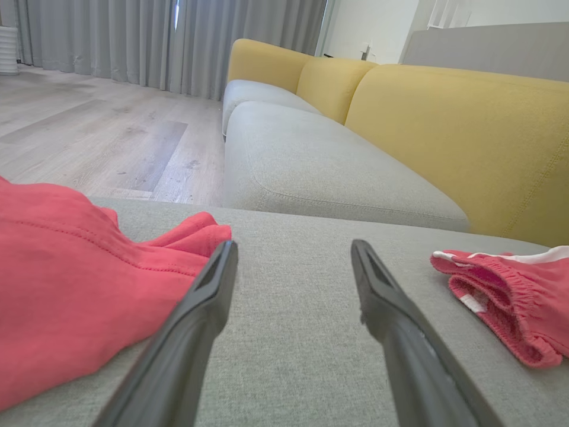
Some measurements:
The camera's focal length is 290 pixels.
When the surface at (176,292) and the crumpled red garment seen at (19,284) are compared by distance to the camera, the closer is the crumpled red garment seen at (19,284).
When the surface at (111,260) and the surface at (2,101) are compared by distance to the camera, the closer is the surface at (111,260).
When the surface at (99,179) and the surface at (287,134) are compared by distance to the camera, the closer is the surface at (287,134).
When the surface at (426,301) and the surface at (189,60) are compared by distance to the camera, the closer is the surface at (426,301).
